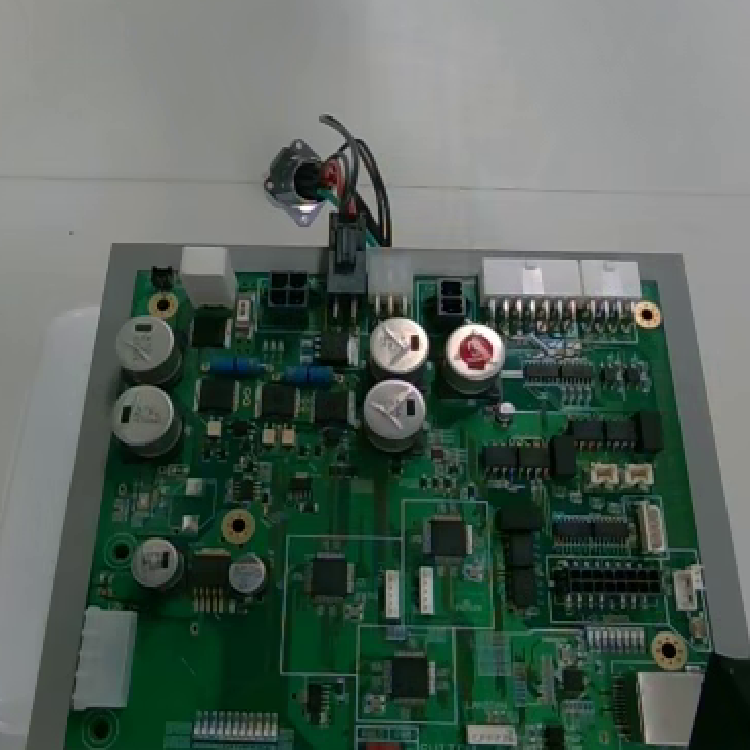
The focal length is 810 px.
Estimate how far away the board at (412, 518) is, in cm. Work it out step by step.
Real span ≈ 17.3 cm
Endpoints: (99, 513), (693, 524)
Span in the image = √((693 - 99)² + (524 - 513)²) = 594 px
Distance = focal length × real span / span in the image = 810 × 17.3 / 594 = 23.6 cm
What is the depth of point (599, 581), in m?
0.217
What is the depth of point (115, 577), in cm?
22.8
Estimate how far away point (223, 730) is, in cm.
21.1
